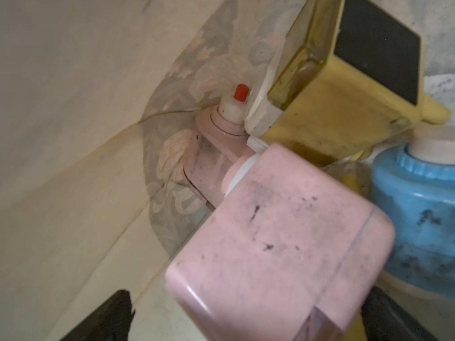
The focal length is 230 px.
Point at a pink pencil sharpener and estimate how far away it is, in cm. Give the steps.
Pixel: (277, 250)
Endpoints: (202, 225), (351, 322)
Size in the image = sqrt((351 - 202)**2 + (322 - 225)**2) = 178 px
True size ~ 6.0 cm
Distance from the camera = focal length * true size / size in the image = 230 * 6.0 / 178 = 7.8 cm
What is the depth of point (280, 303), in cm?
7.8
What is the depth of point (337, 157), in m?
0.128
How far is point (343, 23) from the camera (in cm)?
8.9
